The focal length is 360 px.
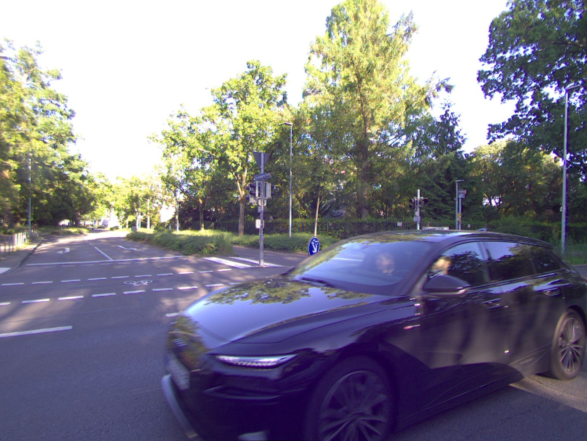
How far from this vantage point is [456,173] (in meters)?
29.8

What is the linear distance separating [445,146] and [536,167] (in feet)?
70.1

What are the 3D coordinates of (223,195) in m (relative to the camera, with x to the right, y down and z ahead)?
(-9.65, -3.29, 49.27)

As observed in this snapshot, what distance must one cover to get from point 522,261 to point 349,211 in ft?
120

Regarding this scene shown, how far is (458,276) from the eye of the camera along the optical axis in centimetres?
326

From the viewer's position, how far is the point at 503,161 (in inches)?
979

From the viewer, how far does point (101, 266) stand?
42.3ft

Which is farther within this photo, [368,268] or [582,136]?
[582,136]

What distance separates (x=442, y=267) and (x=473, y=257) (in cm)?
141

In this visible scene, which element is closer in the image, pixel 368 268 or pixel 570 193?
pixel 368 268

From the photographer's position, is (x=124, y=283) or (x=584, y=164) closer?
(x=124, y=283)

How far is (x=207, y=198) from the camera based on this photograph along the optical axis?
47403mm

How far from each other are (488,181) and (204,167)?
108ft

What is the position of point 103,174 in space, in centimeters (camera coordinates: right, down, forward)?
(-3659, -858, 6775)

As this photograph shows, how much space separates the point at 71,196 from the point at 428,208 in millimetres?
59619

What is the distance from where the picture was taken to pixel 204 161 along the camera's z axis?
41.9 meters

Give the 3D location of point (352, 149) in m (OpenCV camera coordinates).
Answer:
(4.54, -5.32, 28.55)

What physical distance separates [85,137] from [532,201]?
195 ft

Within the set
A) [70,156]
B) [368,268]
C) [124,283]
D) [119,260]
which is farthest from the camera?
[70,156]

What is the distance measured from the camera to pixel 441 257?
14.6 ft

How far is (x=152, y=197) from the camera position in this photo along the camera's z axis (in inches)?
2551

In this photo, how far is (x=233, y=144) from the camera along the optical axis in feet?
87.0

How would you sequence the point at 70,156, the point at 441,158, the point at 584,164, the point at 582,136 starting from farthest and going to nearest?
the point at 70,156, the point at 584,164, the point at 441,158, the point at 582,136
